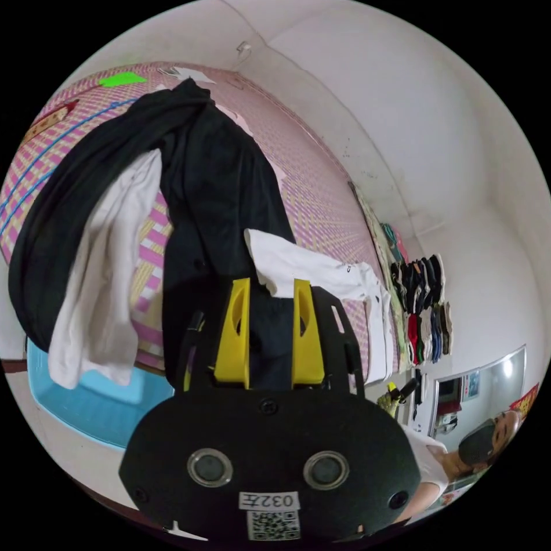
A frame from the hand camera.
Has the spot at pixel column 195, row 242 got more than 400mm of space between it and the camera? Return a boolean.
false
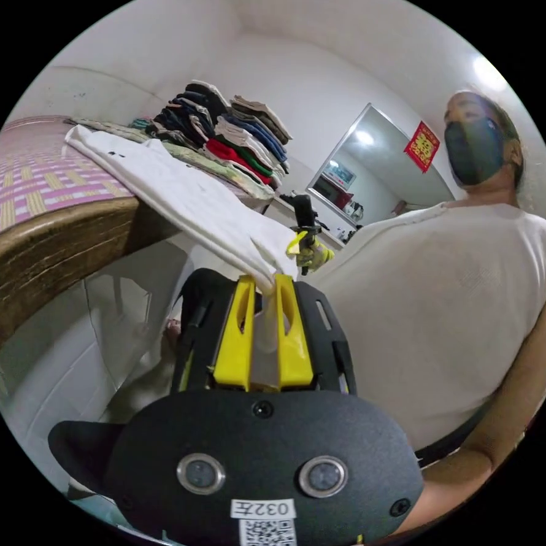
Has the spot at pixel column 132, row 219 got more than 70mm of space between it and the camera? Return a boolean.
true
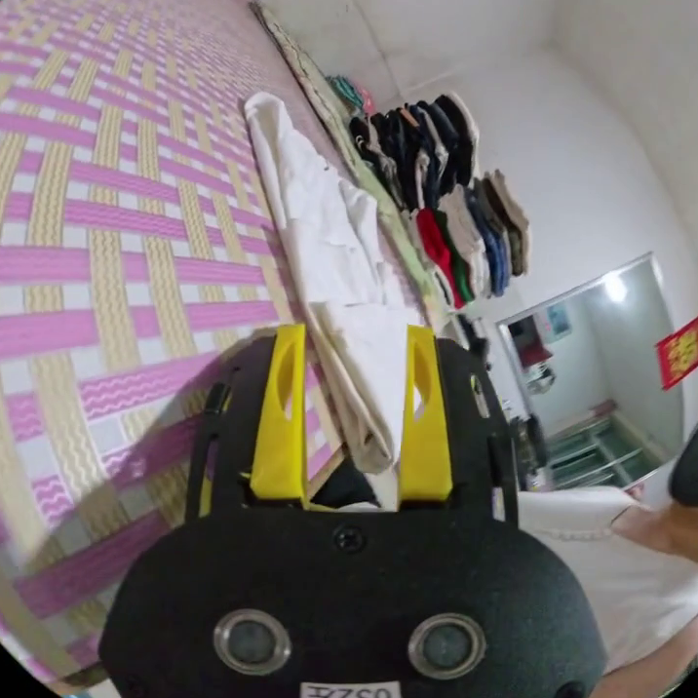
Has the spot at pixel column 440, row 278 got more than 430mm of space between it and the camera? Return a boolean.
true
